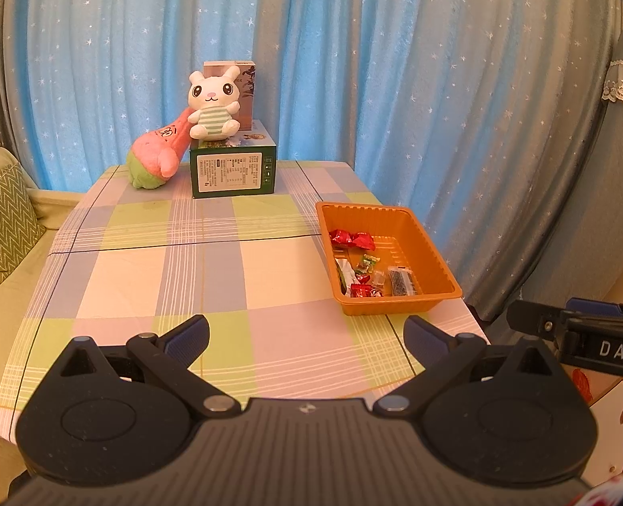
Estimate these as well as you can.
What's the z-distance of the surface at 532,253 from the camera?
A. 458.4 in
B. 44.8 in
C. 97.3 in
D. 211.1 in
B
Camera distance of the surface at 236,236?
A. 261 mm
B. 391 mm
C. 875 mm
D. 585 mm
D
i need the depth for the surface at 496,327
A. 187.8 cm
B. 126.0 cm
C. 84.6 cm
B
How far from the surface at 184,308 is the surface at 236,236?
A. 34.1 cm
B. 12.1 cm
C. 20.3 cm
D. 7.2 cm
C
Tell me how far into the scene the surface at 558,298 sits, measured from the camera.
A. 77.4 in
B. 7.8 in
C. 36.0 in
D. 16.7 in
C
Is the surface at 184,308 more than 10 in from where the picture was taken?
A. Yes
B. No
A
